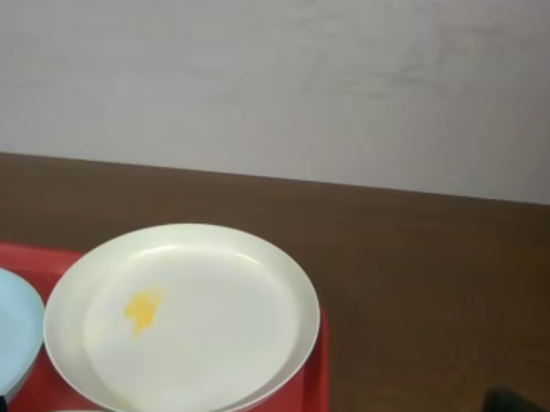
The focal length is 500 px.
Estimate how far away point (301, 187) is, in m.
0.601
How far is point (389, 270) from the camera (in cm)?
45.3
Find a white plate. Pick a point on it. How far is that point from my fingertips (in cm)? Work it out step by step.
Where the fingertips would meet: at (236, 410), depth: about 9.5 cm
White plate: at (183, 314), depth: about 36.2 cm
Forward = object depth - fingertip depth = 36.2 - 9.5 = 26.7 cm
Right of the fingertips: about -3.9 cm
Down from the fingertips: about 2.8 cm
Total distance = sqrt(forward^2 + right^2 + down^2) = sqrt(26.7^2 + (-3.9)^2 + 2.8^2) = 27.1 cm
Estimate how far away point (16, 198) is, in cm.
53.8
